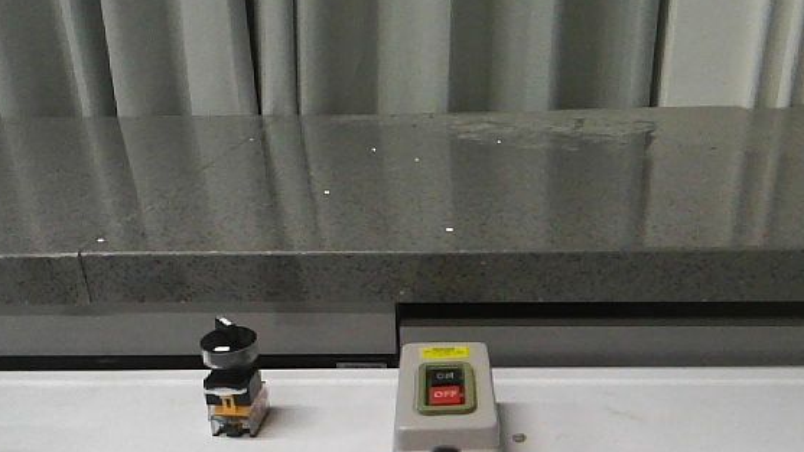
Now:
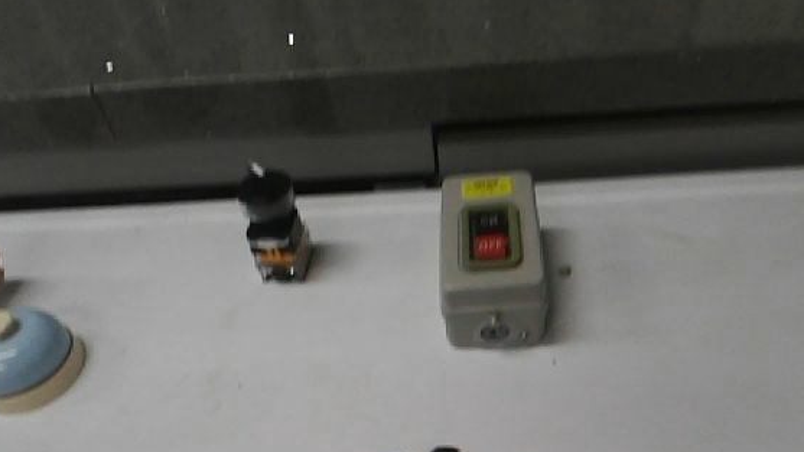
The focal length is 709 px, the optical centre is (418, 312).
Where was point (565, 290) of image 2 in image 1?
out of view
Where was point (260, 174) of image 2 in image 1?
[227, 324]
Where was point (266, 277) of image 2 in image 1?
[217, 432]
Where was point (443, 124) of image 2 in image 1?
[406, 304]
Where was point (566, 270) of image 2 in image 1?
[521, 437]
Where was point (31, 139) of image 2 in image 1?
[9, 297]
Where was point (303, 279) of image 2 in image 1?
[255, 435]
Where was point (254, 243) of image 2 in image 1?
[210, 392]
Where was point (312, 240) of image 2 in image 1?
[269, 402]
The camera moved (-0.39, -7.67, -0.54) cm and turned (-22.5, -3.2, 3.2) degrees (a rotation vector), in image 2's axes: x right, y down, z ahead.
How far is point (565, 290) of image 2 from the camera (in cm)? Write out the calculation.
Match in image 1: out of view, so can't triangulate
Depth by eye ≈ 44.2 cm
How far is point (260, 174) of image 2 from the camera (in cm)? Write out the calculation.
Match in image 1: (227, 324)
Lens distortion: small
Corrected for the turn = (227, 324) rotated by (22.5, 3.2, -3.2) degrees = (250, 45)
Shift in y = 45 − 174 = -129 px
Pixels from centre = 45 − 312 = -267 px
Depth = (focal length × move down − pixels from centre × move ahead) / shift = (709 × (-7.67) − (-267) × (-0.54)) / (-129) = (-5438.03 − 144.18) / (-129) = -5582.21 / (-129) = 43.3 cm
